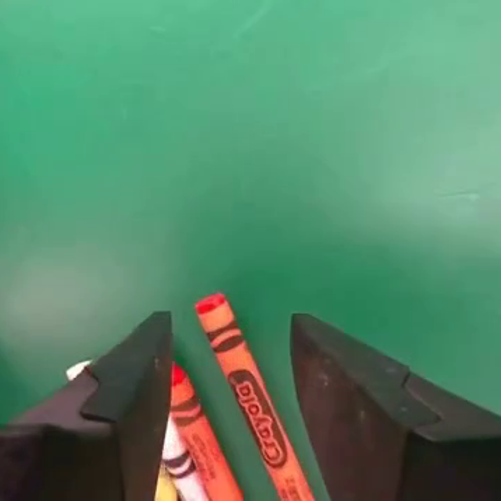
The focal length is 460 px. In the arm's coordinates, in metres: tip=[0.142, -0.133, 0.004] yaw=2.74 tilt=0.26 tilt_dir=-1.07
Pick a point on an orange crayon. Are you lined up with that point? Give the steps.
Orange crayon: pixel (240, 392)
Going straight down, the gripper lands at: (235, 325)
Error right in the image ≈ 0.002 m
Error up in the image ≈ -0.017 m
Image right, in the arm's axes = (cos(yaw), sin(yaw)) = (cos(2.74), sin(2.74)) = (-0.920, 0.391)
Image up, in the arm's axes = (-sin(yaw), cos(yaw)) = (-0.391, -0.920)
Move = error right × image right + error up × image up = 0.002 × (-0.920, 0.391) + (-0.017) × (-0.391, -0.920) = (0.005, 0.016) m
Goal = tip + move = (0.142, -0.133) + (0.005, 0.016) = (0.147, -0.117) m
Length of the move = √(0.005² + 0.016²) = 0.017 m
Lined up (within 0.02 m)? 0.017 < 0.02, so yes
